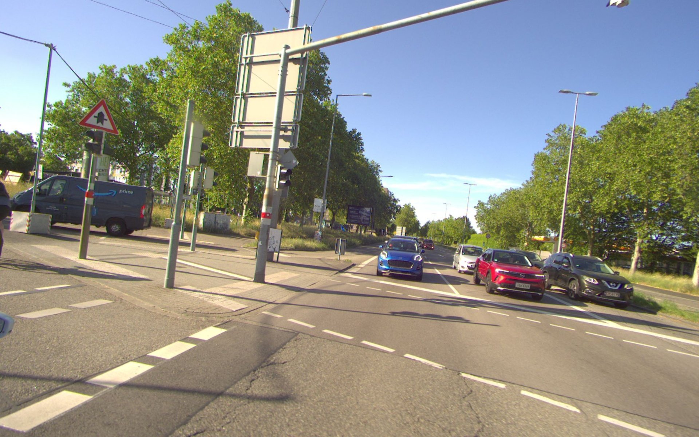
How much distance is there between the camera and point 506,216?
69153 millimetres

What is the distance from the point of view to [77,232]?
15318mm

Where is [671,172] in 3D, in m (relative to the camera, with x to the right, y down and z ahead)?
(26.90, -4.50, 30.14)

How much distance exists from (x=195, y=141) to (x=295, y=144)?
8.88ft

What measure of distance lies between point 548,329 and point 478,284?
23.8 feet

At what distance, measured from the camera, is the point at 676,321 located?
37.8ft

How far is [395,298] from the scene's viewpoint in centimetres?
940

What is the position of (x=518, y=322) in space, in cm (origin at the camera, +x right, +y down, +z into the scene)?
(375, 203, 807)

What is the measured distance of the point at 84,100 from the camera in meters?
41.8

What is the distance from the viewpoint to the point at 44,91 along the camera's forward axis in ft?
38.3

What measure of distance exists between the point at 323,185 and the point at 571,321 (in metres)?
27.3

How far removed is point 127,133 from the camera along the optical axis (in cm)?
3963

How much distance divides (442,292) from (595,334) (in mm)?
4338

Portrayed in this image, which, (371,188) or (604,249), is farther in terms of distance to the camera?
(371,188)

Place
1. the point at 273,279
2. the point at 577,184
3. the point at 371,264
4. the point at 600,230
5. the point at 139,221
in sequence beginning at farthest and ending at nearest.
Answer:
the point at 600,230 → the point at 577,184 → the point at 371,264 → the point at 139,221 → the point at 273,279

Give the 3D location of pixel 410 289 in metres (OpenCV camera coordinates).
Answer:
(1.89, 1.87, 11.41)

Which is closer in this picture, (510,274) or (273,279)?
(273,279)

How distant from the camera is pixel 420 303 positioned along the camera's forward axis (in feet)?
29.9

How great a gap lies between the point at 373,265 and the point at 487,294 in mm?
7239

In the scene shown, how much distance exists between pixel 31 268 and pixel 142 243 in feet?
25.5

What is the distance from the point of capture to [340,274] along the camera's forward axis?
535 inches

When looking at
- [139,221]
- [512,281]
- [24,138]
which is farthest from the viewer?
[24,138]

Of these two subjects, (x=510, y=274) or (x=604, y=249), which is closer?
(x=510, y=274)
